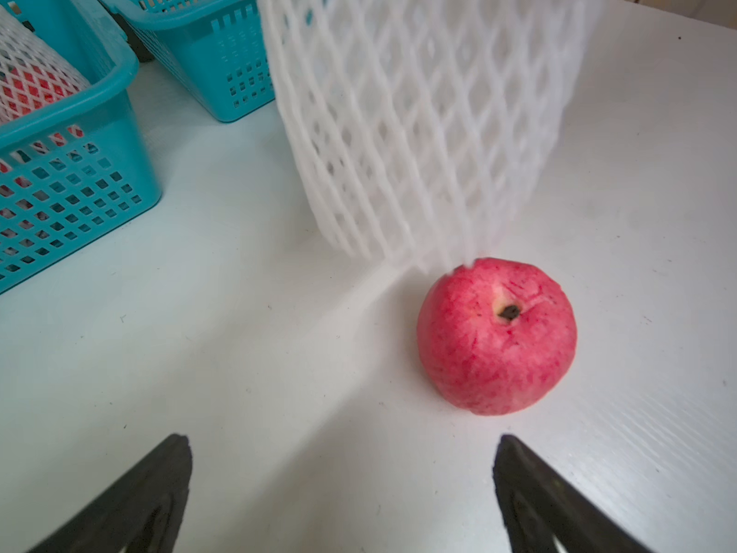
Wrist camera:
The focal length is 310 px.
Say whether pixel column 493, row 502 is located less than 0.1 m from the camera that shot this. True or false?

false

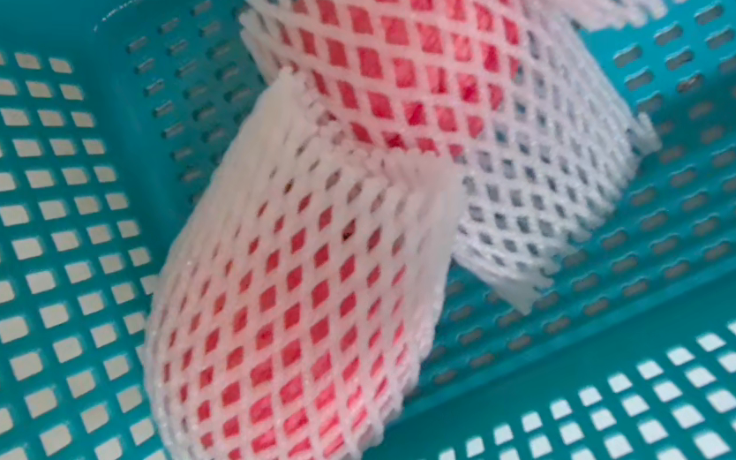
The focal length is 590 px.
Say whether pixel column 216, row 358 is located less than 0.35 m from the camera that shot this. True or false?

true

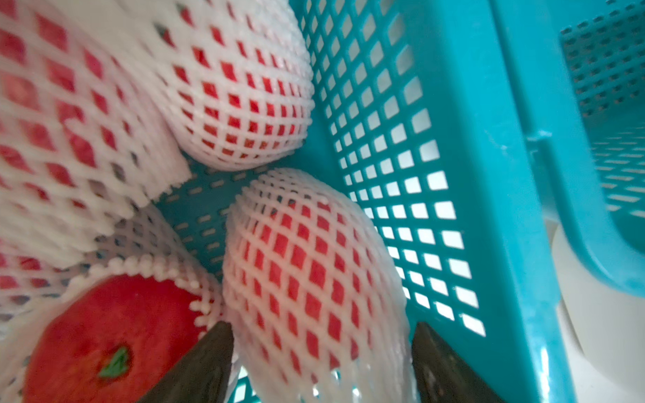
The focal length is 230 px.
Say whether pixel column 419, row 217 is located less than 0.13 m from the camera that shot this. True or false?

true

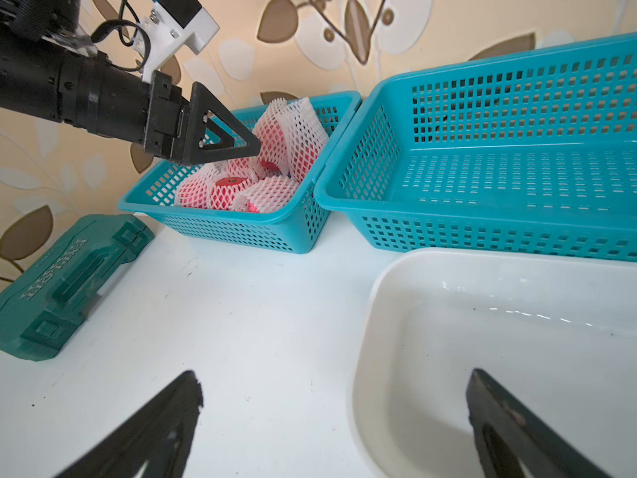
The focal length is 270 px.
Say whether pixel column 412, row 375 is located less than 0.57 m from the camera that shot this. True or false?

true

